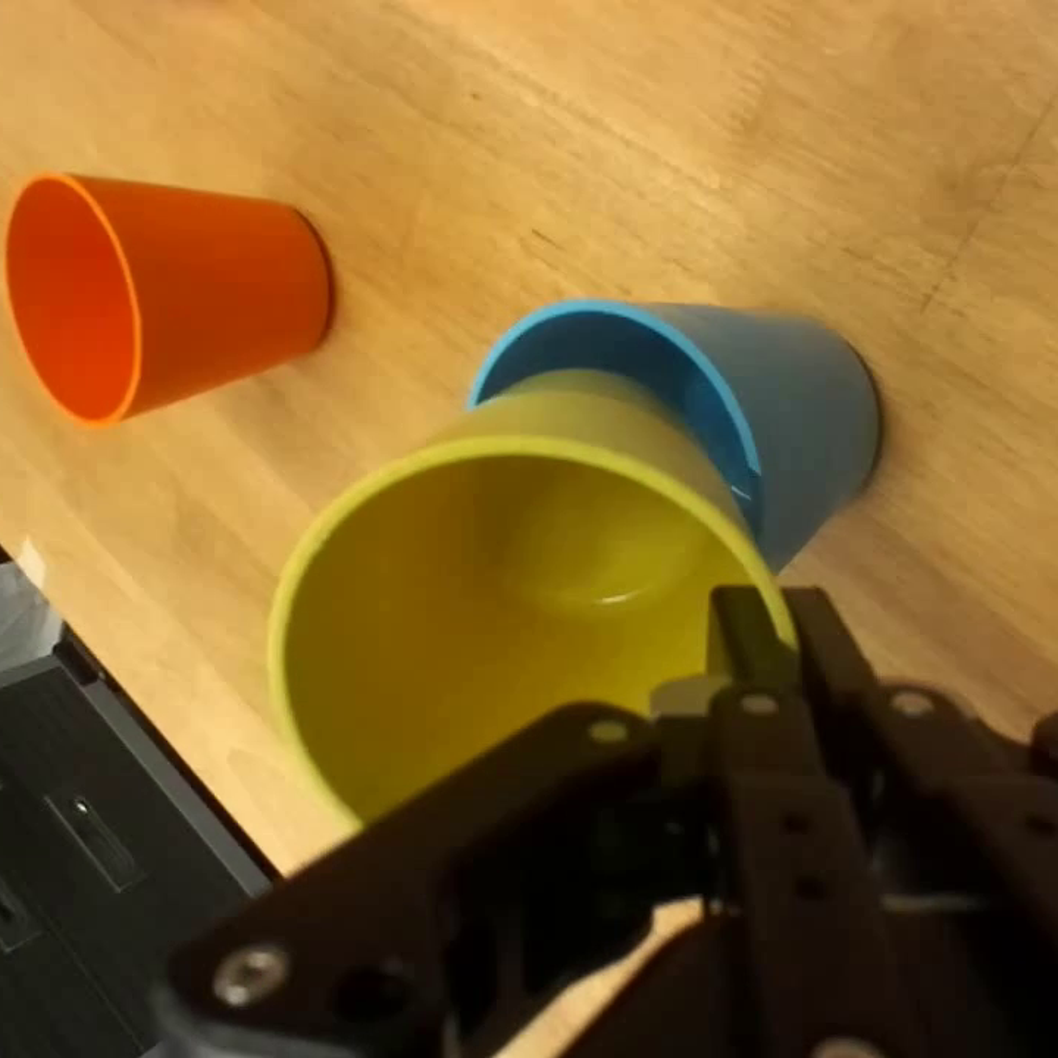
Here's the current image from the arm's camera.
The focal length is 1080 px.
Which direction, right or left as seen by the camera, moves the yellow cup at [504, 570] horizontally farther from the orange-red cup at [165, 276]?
right
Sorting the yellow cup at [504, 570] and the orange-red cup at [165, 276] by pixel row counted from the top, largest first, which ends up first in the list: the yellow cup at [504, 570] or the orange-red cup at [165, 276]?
the yellow cup
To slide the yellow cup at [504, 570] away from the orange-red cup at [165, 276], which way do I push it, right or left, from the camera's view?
right
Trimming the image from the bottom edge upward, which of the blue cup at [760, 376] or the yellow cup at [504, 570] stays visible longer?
the blue cup
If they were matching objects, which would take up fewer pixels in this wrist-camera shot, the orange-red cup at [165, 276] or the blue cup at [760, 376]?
the orange-red cup
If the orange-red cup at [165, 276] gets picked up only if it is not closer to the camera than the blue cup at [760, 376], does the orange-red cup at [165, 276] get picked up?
yes
